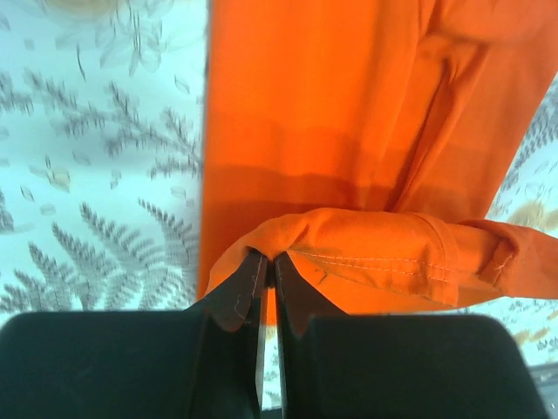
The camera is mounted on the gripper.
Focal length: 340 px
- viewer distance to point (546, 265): 20.1 cm
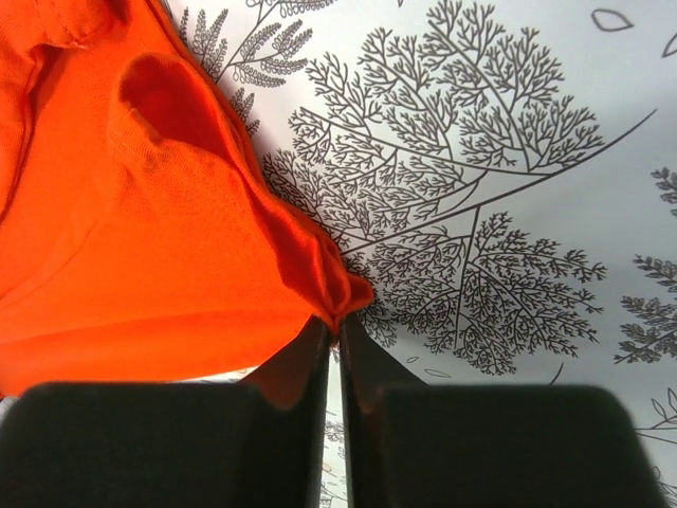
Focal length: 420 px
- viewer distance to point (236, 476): 3.0 cm
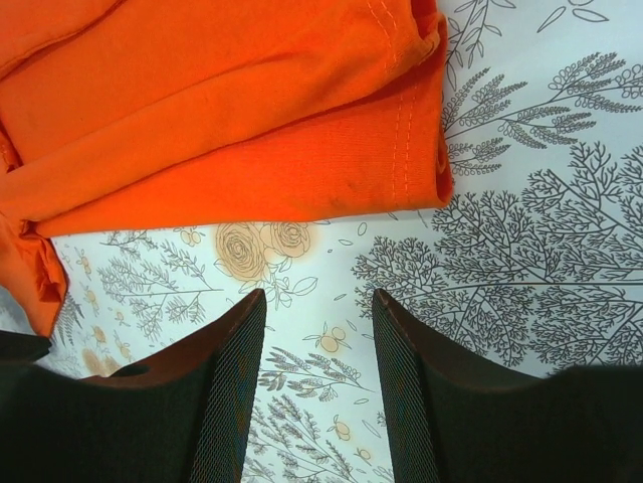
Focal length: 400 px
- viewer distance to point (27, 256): 37.2 cm
